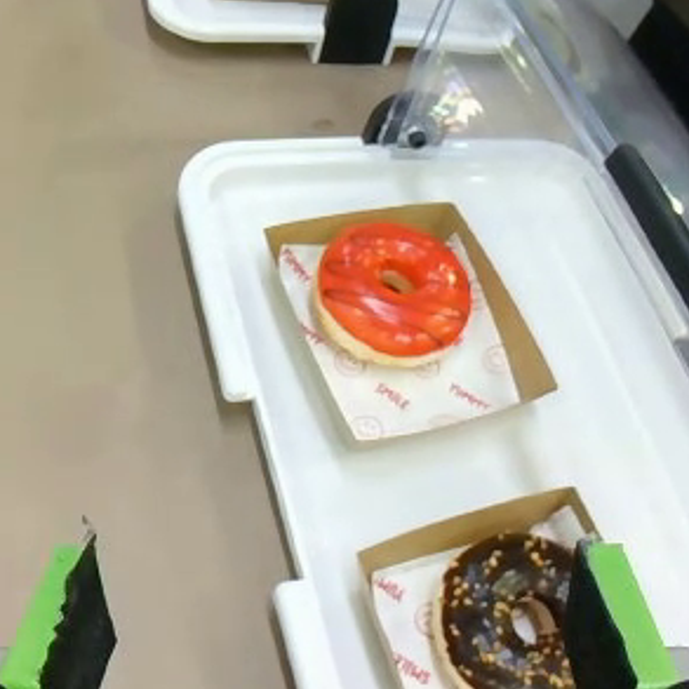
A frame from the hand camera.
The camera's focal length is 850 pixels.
Input: Set the gripper width for the red-glazed donut at <393, 297>: how wide is it? (Unit: mm)
Output: 90mm
Input: Say the depth of the red-glazed donut at <393, 297>. (Unit: mm)
Output: 469mm
